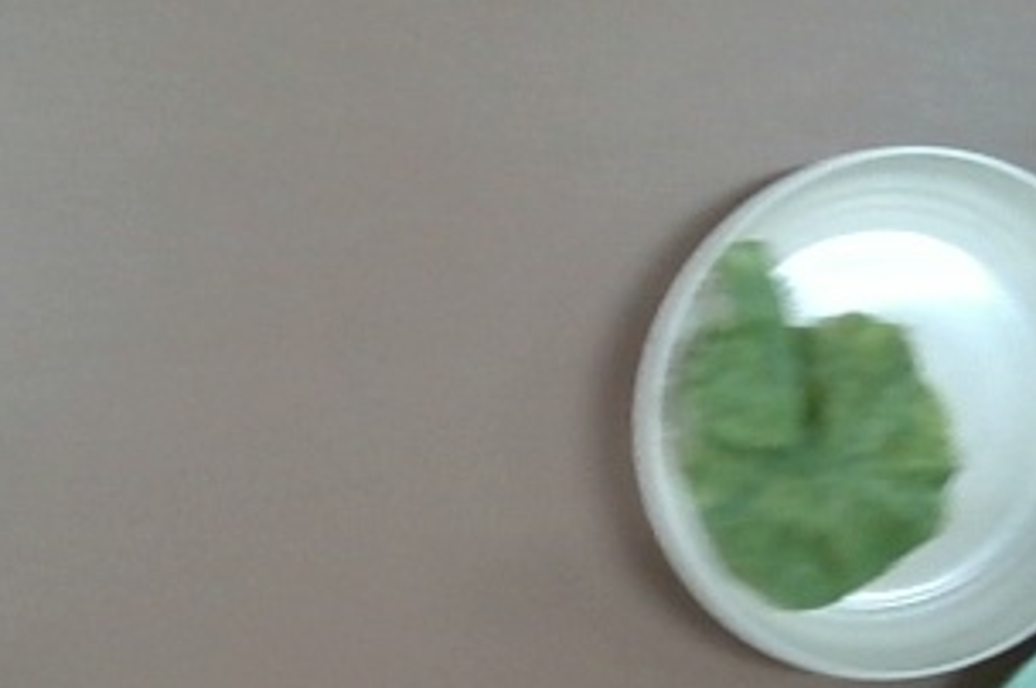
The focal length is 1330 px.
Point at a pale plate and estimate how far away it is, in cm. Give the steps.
Position in the image: (1017, 301)
Edges: (899, 148), (899, 676)
Size in the image = 676 - 148 = 528 px
Physical size: about 19.6 cm
Depth = focal length * physical size / size in the image = 1330 * 19.6 / 528 = 49.4 cm
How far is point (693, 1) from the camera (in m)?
0.482
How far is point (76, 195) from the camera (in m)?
0.475
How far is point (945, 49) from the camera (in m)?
0.491
